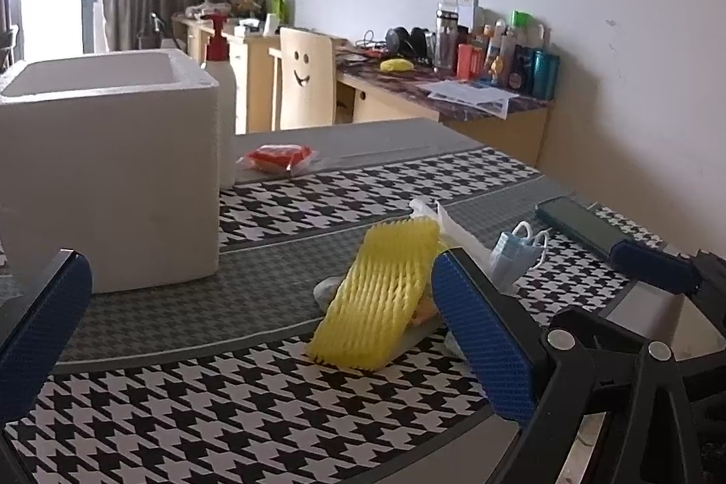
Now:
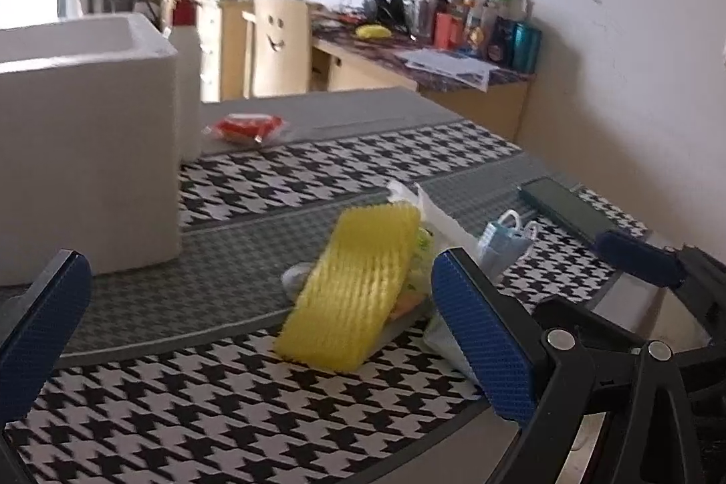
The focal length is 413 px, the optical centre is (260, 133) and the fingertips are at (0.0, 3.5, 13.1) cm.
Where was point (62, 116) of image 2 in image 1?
[113, 140]
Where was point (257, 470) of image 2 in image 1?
[290, 460]
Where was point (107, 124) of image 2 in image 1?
[154, 149]
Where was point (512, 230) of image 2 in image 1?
[524, 240]
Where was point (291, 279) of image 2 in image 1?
[322, 291]
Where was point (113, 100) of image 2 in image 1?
[161, 127]
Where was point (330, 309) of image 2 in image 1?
[358, 315]
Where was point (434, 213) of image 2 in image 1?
[454, 228]
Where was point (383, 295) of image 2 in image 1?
[405, 299]
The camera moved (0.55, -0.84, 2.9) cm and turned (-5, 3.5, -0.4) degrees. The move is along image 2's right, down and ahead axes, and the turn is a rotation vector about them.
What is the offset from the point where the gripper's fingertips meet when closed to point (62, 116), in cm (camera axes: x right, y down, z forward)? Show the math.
Match in image 1: (113, 140)
Lens distortion: too large to triangulate
Depth ≈ 22.2 cm
Right of the camera ≈ -11.6 cm
Down from the camera ≈ -1.0 cm
Offset = (right, down, depth) - fingertips = (-11.6, -1.0, 22.2) - (0.0, 3.5, 13.1) = (-11.6, -4.5, 9.1) cm
Between the fingers? no
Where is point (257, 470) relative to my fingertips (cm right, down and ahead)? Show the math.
Match in image 1: (290, 460)
Lens distortion: too large to triangulate
Depth ≈ 15.1 cm
Right of the camera ≈ -0.1 cm
Down from the camera ≈ 16.5 cm
Offset = (right, down, depth) - fingertips = (-0.1, 16.5, 15.1) - (0.0, 3.5, 13.1) = (-0.1, 13.0, 2.0) cm
Between the fingers? no
